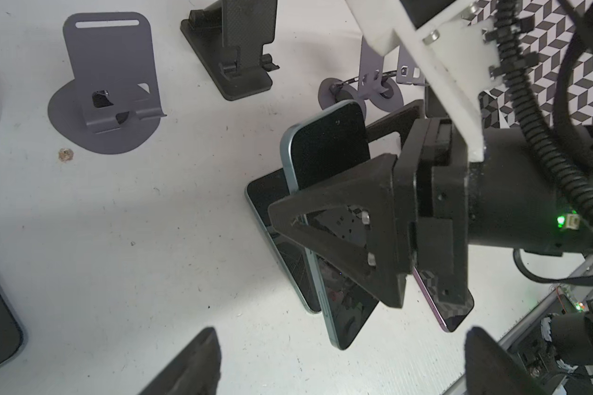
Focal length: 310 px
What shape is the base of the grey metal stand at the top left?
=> The base is a rounded, disc-like plate.
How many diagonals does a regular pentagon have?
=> A regular pentagon has five diagonals.
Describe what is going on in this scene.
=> A black robot gripper reaches in from the right and is at a phone that sits tilted above a pale tabletop, with another phone beneath it. Several metal and plastic phone stands are lined up near the top, and more phones lie near the edges of the view.
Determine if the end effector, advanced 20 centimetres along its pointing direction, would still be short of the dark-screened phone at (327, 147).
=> No
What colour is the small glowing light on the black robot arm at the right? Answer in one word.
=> Green
